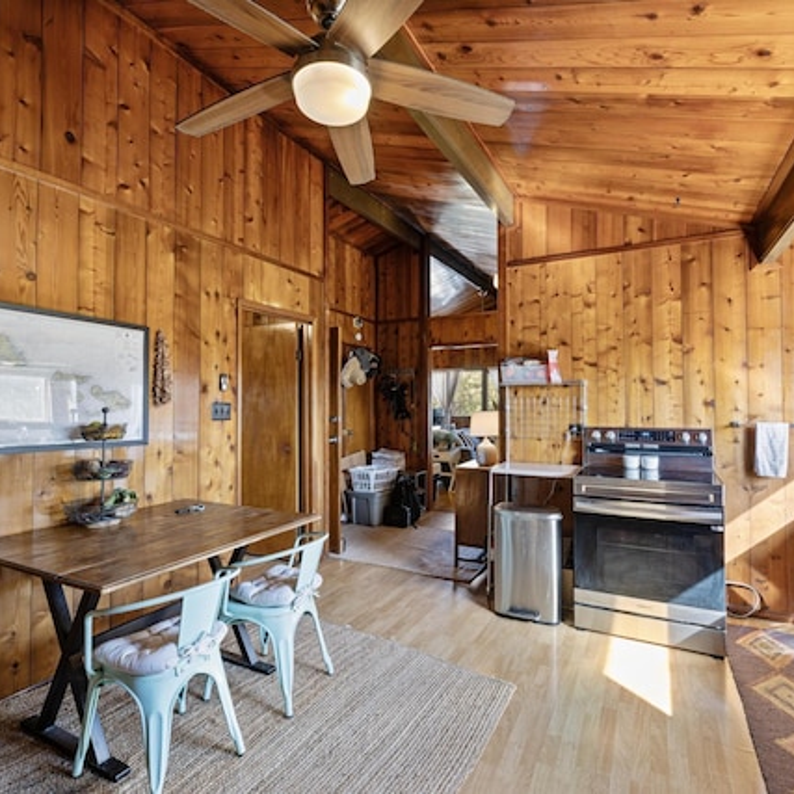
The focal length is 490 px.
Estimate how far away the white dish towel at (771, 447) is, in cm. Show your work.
Edge pixels: (771, 421), (771, 479)
Real size ≈ 35.9 cm
Size in pixels = 479 − 421 = 58 px
Distance = focal length × real size ÷ size in pixels = 490 × 35.9 ÷ 58 = 303.3 cm
